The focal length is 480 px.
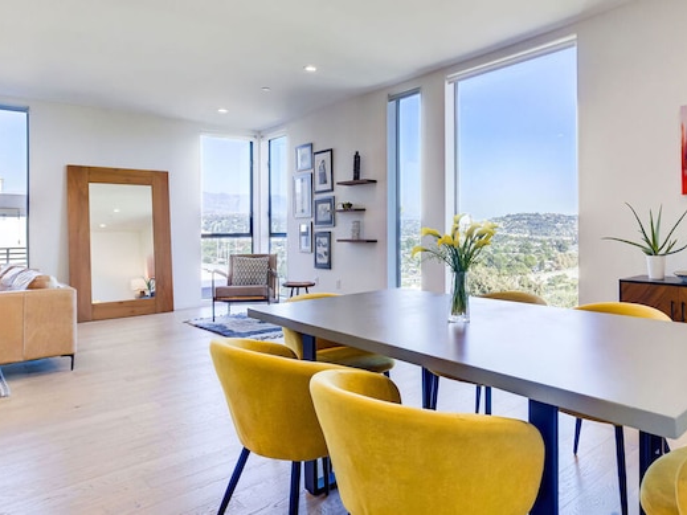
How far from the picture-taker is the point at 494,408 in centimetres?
298

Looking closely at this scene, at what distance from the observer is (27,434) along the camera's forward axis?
268 centimetres

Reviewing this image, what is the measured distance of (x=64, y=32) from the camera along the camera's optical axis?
13.2ft

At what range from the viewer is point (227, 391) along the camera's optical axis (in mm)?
1561

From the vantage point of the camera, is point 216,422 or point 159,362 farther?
point 159,362

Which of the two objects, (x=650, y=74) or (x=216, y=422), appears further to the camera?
(x=650, y=74)

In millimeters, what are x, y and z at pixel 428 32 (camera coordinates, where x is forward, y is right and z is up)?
(4063, 721, 1914)

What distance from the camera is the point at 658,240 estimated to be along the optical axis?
138 inches

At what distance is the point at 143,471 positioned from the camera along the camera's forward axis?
225cm

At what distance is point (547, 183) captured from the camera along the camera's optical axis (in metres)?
4.28

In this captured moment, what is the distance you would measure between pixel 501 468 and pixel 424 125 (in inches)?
181

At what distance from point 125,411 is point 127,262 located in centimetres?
419

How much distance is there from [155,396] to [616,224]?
12.0 feet

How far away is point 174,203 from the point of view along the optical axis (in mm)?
7210

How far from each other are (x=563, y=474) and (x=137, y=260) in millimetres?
6202

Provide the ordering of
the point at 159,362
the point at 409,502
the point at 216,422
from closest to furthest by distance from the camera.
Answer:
1. the point at 409,502
2. the point at 216,422
3. the point at 159,362

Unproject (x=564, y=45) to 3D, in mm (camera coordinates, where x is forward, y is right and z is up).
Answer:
(4047, 1875, 1796)

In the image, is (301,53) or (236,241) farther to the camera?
(236,241)

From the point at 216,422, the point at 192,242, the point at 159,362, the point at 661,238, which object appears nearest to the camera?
the point at 216,422

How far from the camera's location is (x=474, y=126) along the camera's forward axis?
487 cm

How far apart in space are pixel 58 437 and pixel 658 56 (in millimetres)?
4633

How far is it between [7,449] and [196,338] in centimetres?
267

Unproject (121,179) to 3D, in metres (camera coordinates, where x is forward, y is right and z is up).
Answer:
(6.74, -3.13, 1.10)
